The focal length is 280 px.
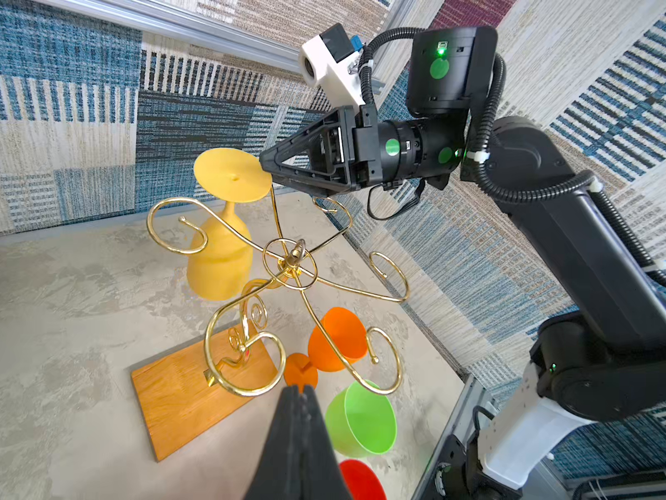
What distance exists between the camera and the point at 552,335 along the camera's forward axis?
0.376 m

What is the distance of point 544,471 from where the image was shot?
2.475ft

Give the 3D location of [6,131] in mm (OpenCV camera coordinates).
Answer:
(-471, -160, 339)

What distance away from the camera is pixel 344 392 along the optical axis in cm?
40.7

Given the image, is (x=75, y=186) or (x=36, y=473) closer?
(x=36, y=473)

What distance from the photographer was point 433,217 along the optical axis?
784mm

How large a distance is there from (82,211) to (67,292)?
6.81 inches

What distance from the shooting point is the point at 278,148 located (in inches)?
9.70

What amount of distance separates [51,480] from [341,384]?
1.482 feet

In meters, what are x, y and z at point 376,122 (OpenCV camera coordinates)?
(0.035, -0.103, 0.246)

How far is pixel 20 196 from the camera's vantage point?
403 mm

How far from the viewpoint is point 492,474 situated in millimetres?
451

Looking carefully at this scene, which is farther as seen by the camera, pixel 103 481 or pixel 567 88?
pixel 567 88

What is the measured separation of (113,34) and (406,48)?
2.086ft

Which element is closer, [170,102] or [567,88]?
[170,102]

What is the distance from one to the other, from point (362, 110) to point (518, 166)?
0.143 m

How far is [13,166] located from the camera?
0.372m

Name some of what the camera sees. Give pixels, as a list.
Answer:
- glass (219, 263)
